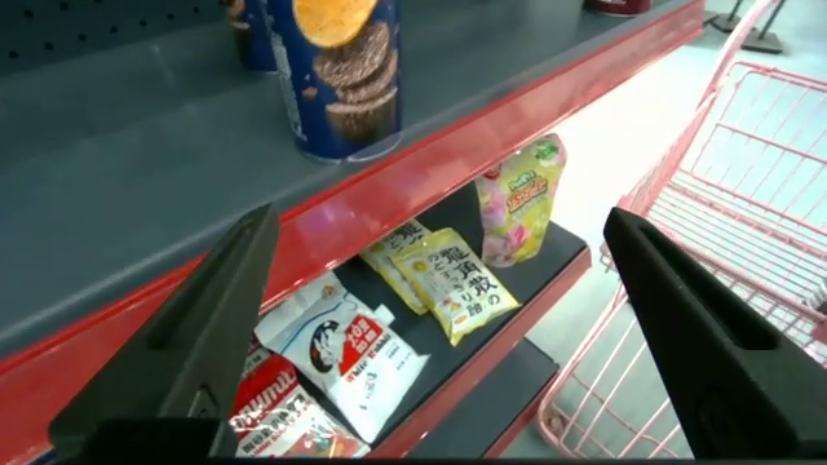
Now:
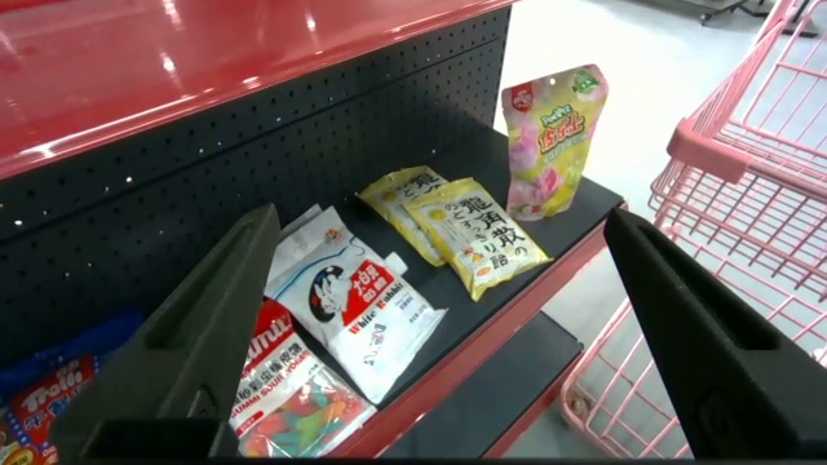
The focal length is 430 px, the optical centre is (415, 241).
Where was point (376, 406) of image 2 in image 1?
[370, 445]
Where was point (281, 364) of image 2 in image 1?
[287, 413]
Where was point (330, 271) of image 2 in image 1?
[327, 326]
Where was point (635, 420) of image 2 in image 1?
[604, 435]
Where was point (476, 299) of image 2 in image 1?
[454, 344]
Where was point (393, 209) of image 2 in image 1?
[381, 260]
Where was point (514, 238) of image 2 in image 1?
[488, 286]
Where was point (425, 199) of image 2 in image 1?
[410, 251]
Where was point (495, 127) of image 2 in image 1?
hidden
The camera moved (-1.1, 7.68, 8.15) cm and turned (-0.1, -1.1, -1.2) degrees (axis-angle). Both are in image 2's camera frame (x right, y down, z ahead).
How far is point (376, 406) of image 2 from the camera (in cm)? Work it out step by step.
Match in image 1: (370, 445)
Lens distortion: small
Without the rotation = (370, 445) rotated by (0.1, 1.1, 1.2) degrees = (374, 443)
Parallax in y = 443 - 406 = 37 px
Pixels from centre = 443 - 241 = 202 px
Depth = (focal length × move down - pixels from centre × move ahead) / parallax = (430 × 7.68 - 202 × 8.15) / 37 = (3302.4 - 1646.3) / 37 = 1656.1 / 37 = 44.8 cm
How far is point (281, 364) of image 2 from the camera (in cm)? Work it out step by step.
Match in image 1: (287, 413)
Lens distortion: small
Without the rotation = (287, 413) rotated by (0.1, 1.1, 1.2) degrees = (292, 409)
Parallax in y = 409 - 364 = 45 px
Pixels from centre = 409 - 241 = 168 px
Depth = (focal length × move down - pixels from centre × move ahead) / parallax = (430 × 7.68 - 168 × 8.15) / 45 = (3302.4 - 1369.2) / 45 = 1933.2 / 45 = 43.0 cm
